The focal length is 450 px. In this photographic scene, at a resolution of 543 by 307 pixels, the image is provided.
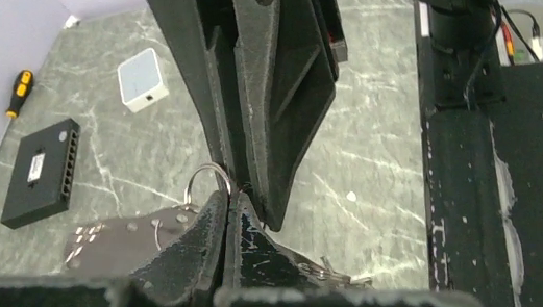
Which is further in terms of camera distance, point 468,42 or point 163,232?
point 163,232

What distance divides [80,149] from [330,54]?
582 mm

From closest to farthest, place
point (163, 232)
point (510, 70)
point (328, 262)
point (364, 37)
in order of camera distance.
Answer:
point (328, 262) < point (510, 70) < point (163, 232) < point (364, 37)

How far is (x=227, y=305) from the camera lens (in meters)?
0.04

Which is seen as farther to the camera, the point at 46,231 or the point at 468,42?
the point at 46,231

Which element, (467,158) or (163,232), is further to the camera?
(163,232)

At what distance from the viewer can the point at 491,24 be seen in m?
0.49

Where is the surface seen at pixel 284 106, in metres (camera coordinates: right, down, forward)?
(0.004, -0.017, 0.167)

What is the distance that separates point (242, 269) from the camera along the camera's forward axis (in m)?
0.08

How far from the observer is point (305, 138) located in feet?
0.60

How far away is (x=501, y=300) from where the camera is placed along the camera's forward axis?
0.38 m

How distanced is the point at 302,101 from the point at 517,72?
38.9 cm

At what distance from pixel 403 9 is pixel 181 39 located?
509mm

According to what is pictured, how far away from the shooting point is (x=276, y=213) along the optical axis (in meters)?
0.15

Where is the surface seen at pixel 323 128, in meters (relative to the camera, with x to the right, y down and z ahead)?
(0.061, -0.030, 0.540)

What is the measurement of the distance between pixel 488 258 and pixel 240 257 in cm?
37.4

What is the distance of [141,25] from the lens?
0.81 m

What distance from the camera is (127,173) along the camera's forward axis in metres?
0.62

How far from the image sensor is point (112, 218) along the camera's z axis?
58.3 cm

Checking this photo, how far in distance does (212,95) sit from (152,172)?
464 millimetres

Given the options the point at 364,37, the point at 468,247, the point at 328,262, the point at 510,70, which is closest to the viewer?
the point at 468,247

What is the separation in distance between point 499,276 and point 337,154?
0.20 m

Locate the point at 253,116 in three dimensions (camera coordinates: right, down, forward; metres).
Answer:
(-0.006, -0.013, 0.153)
